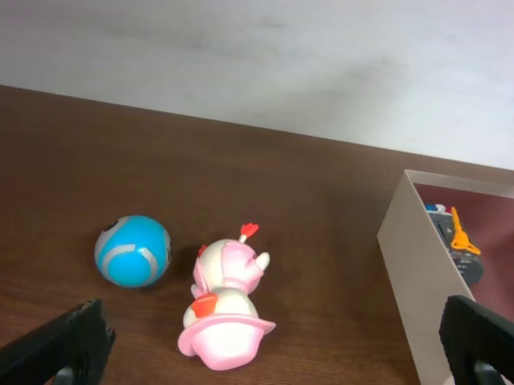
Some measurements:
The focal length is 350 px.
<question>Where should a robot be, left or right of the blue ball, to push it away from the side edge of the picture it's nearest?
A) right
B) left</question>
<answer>B) left</answer>
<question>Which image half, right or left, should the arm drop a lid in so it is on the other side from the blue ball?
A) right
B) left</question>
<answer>A) right</answer>
